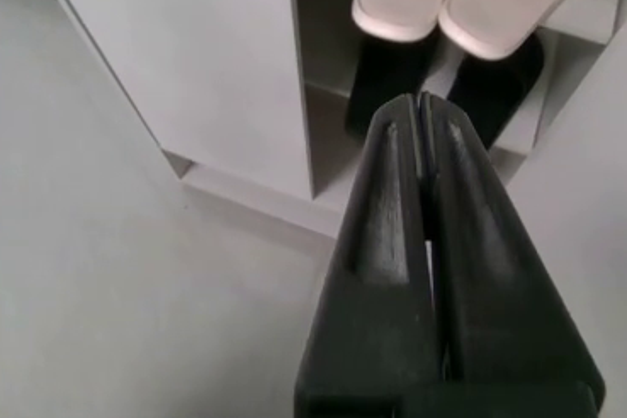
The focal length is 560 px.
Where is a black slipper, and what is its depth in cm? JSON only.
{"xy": [493, 84], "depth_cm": 63.1}
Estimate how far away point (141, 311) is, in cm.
92.2
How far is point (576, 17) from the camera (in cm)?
49.1
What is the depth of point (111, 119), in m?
1.02
